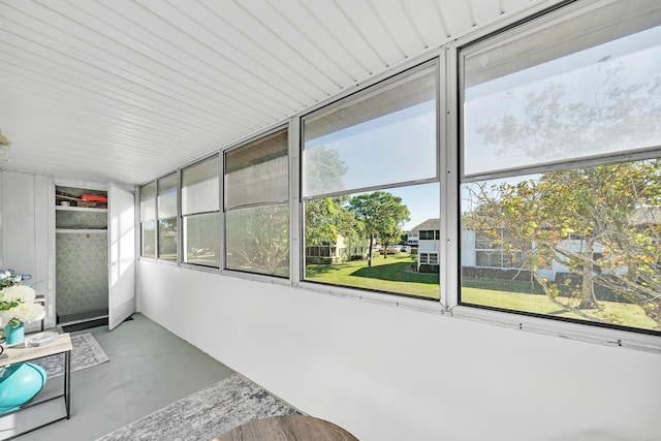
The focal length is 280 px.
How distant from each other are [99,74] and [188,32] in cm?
82

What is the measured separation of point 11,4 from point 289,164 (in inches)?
68.7

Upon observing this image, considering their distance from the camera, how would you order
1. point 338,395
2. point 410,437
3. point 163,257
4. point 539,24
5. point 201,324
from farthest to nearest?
point 163,257, point 201,324, point 338,395, point 410,437, point 539,24

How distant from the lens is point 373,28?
4.83 feet

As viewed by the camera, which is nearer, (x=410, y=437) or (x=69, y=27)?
(x=69, y=27)

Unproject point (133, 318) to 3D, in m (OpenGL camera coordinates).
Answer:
(-3.50, -1.75, -4.91)

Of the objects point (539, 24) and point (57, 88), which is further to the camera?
point (57, 88)

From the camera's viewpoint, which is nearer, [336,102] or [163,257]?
[336,102]

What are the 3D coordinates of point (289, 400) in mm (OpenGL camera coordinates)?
(-355, -1564, -2400)

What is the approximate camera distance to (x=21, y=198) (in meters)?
4.26

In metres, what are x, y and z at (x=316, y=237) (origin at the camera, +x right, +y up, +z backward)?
(-0.13, -0.15, -2.51)

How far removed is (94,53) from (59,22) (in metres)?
0.24

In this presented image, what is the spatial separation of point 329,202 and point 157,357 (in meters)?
2.94

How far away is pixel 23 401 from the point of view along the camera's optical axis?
223 centimetres

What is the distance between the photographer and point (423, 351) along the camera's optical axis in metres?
1.62

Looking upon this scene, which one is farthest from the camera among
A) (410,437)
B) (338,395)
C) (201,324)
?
(201,324)

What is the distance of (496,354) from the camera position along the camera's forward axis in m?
1.38

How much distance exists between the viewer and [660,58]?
1.10 m

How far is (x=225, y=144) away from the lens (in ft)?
10.6

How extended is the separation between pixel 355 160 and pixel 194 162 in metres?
2.75

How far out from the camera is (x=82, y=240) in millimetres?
5207

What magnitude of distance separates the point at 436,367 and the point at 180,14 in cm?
227

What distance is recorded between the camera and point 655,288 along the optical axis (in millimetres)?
1104
